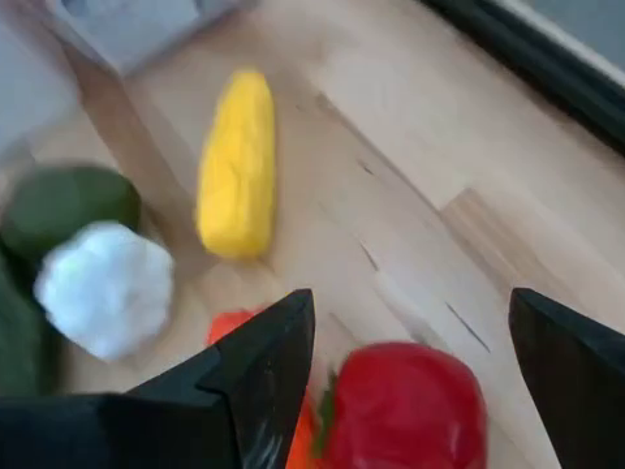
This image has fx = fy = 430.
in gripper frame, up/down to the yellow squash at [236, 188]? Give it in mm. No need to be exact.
Up 4mm
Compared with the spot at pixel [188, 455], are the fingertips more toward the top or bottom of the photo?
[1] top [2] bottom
1
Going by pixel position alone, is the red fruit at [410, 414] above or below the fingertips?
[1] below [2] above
1
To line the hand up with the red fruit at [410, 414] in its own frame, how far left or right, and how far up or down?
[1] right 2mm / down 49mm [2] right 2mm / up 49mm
1
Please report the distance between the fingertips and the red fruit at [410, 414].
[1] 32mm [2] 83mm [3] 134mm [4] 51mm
4
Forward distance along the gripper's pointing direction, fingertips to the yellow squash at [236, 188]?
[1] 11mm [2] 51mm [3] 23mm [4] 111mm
4
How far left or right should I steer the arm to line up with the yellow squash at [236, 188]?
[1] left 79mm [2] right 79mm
1
